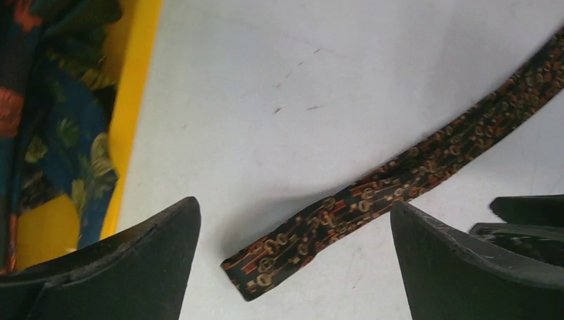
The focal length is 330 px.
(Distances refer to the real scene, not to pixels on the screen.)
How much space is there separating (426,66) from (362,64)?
72 millimetres

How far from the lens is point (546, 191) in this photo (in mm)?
386

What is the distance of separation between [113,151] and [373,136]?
0.214 m

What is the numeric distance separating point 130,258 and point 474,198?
14.18 inches

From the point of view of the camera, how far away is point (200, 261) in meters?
0.259

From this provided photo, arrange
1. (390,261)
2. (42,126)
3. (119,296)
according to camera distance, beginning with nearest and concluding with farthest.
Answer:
(119,296), (42,126), (390,261)

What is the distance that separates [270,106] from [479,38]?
239 mm

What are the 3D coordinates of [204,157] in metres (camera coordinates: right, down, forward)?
(-0.059, -0.002, 0.256)

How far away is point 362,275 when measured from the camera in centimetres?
30.8

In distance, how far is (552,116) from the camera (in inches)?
14.99

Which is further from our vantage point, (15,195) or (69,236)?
(69,236)

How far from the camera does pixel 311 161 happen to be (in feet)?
0.932

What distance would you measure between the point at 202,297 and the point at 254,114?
15.0cm

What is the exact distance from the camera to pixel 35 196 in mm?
216

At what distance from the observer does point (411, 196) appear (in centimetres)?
30.4

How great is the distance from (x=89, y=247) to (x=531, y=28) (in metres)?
0.460

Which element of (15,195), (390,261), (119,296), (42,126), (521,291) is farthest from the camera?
(390,261)

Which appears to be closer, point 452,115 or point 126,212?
point 126,212

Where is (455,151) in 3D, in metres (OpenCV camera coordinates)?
(0.173, -0.008, 0.322)

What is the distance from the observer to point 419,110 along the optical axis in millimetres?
317

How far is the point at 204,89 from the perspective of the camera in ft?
0.829

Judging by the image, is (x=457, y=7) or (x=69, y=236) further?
(x=457, y=7)

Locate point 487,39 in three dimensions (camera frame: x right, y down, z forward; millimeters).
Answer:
(216, -126, 340)
